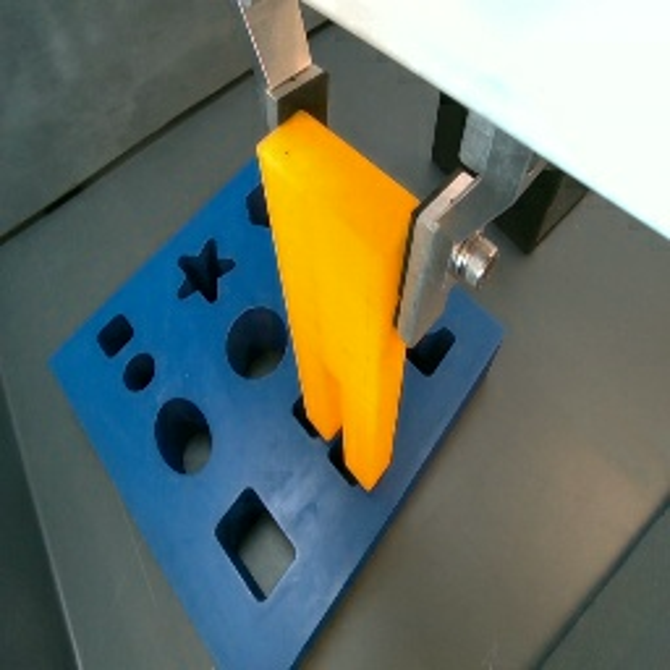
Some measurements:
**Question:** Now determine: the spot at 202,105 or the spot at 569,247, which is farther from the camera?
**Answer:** the spot at 202,105

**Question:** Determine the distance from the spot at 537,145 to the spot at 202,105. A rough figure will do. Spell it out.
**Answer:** four hundred sixty-two millimetres

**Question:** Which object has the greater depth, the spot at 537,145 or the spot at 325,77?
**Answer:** the spot at 325,77

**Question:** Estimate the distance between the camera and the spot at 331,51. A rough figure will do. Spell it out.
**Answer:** four hundred eighty-five millimetres

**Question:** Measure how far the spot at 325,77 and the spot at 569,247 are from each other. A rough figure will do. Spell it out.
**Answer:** three hundred one millimetres

